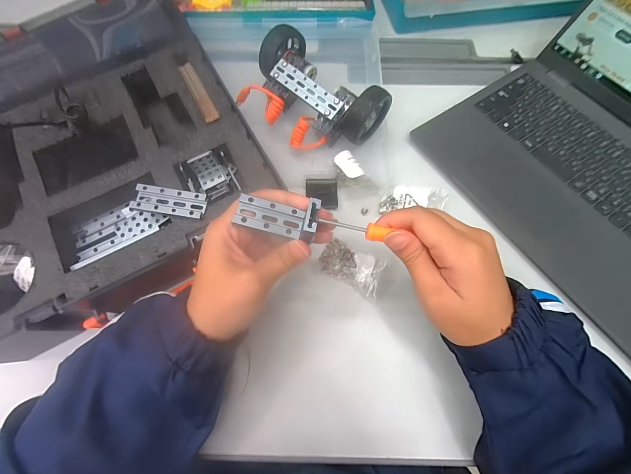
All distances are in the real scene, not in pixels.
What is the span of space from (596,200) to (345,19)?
1.315 ft

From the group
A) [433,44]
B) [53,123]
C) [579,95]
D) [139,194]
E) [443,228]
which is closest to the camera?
[443,228]

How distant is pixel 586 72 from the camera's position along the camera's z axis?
0.377m

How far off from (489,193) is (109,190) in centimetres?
39.9

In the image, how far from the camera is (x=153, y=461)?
206 mm

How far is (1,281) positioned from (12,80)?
1.024ft

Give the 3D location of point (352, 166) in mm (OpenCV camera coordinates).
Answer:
(41, -79, 319)

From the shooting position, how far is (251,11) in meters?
0.419

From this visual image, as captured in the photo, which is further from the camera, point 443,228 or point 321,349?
point 321,349

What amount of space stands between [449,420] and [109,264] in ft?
1.070

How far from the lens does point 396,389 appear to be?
0.268 meters

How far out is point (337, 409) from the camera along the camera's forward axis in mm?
260

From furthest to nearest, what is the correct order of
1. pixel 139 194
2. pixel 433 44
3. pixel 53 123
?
1. pixel 433 44
2. pixel 53 123
3. pixel 139 194

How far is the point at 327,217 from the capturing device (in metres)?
0.215

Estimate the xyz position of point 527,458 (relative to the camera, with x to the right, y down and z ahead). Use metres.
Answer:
(0.141, 0.147, 0.190)

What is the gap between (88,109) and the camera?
285 mm

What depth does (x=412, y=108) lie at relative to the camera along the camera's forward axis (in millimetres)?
378

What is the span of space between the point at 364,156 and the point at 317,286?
174mm

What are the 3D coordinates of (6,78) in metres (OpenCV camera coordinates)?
(-0.422, -0.216, 0.389)

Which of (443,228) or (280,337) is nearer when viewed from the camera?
(443,228)

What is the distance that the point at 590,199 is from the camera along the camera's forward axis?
0.323m

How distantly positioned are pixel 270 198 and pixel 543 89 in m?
0.420
